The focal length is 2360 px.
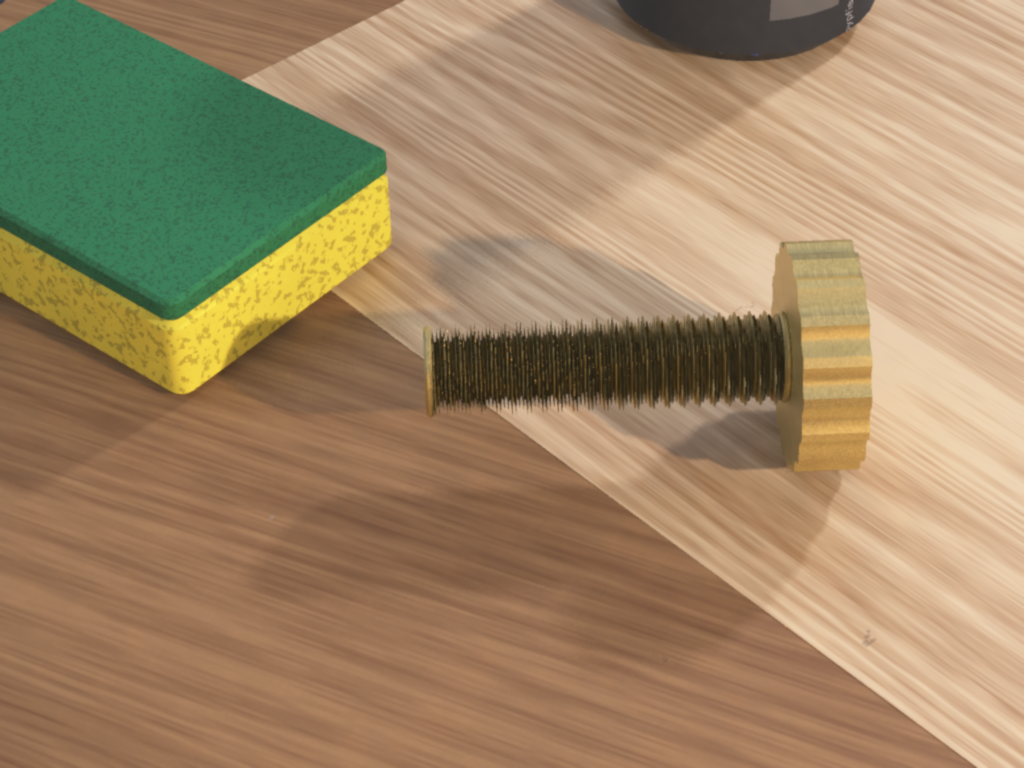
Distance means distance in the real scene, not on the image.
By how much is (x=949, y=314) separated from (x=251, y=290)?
0.518 feet

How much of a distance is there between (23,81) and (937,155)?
22.3 centimetres

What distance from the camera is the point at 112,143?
1.784 ft

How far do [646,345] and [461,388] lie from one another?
0.039 meters

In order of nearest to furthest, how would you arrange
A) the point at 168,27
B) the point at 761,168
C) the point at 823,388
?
the point at 823,388 < the point at 761,168 < the point at 168,27

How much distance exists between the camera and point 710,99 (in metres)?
0.602

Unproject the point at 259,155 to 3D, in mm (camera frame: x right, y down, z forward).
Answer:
(-58, -52, 539)

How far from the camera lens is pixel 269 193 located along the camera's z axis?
528 mm

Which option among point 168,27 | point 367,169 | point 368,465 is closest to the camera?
point 368,465

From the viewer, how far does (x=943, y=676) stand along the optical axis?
0.455m

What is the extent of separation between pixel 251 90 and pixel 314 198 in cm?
4.6

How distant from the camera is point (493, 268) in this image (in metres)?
0.552

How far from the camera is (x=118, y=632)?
468 mm

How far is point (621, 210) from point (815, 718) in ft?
0.532

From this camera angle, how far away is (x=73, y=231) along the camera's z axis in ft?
1.704

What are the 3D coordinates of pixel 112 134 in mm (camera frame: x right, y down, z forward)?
(-93, -58, 547)

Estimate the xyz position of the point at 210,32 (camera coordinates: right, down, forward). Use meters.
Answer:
(-0.080, -0.094, 0.630)

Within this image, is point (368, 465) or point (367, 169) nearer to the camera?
point (368, 465)

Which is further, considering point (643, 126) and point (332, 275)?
point (643, 126)

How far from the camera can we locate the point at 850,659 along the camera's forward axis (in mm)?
459

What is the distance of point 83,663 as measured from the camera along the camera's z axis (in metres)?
0.462

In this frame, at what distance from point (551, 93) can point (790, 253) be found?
14.0 centimetres
